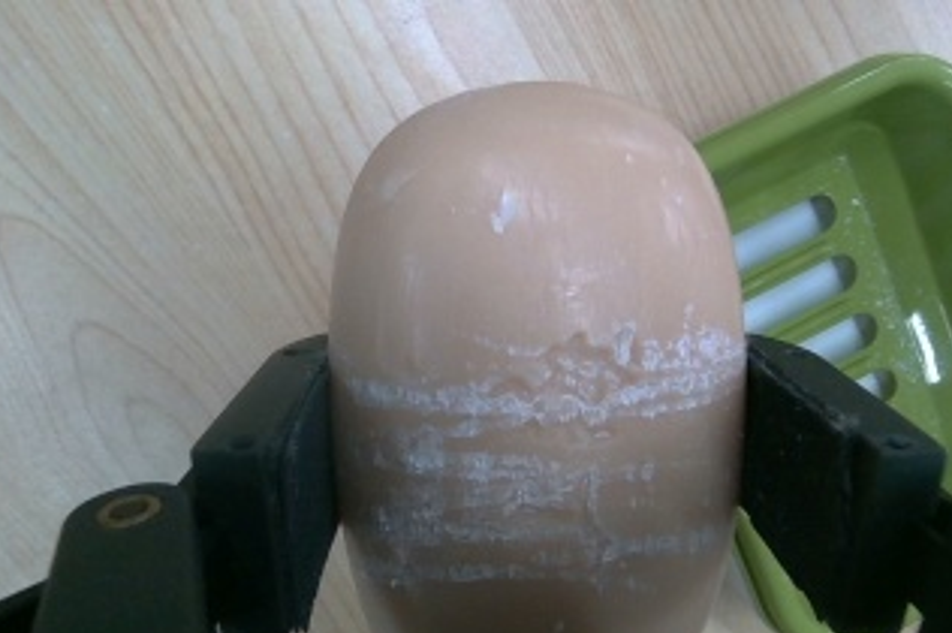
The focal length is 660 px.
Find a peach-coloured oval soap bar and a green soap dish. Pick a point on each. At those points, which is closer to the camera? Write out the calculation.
Peach-coloured oval soap bar: pixel (537, 311), depth ≈ 7.4 cm
Green soap dish: pixel (872, 143), depth ≈ 16.9 cm
Comparison: 7.4 < 16.9
Closer: peach-coloured oval soap bar
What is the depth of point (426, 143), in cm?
7.9
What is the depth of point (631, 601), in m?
0.081
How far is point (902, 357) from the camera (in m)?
0.182
